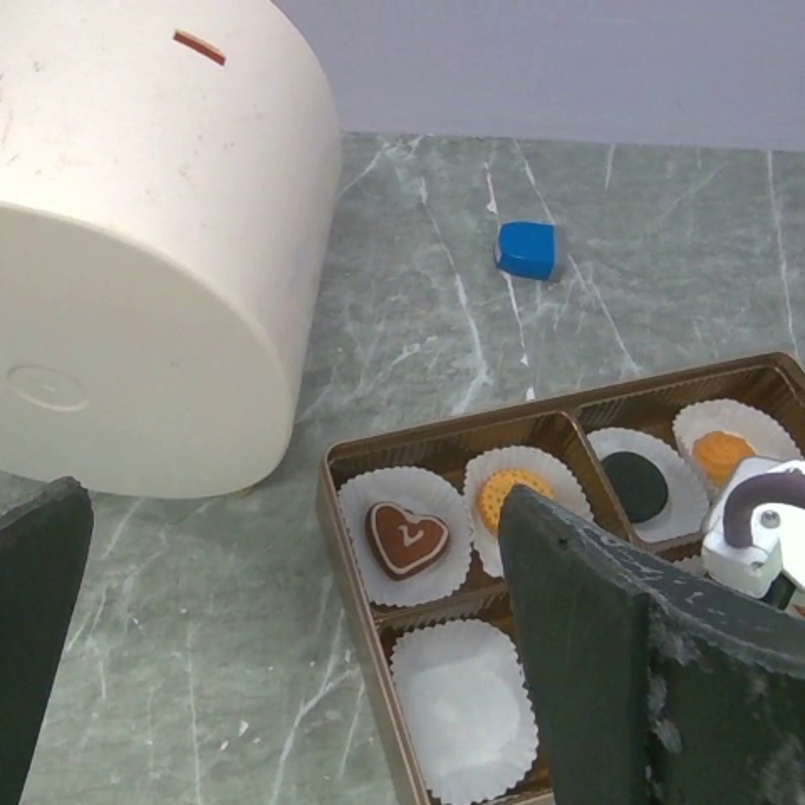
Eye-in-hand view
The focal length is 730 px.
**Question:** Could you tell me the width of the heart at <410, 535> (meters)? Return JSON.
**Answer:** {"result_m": 0.044}

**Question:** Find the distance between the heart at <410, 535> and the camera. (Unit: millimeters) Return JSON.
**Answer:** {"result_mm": 429}

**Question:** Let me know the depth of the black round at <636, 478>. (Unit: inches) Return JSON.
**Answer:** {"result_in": 18.1}

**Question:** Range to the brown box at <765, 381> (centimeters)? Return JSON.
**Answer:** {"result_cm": 47.4}

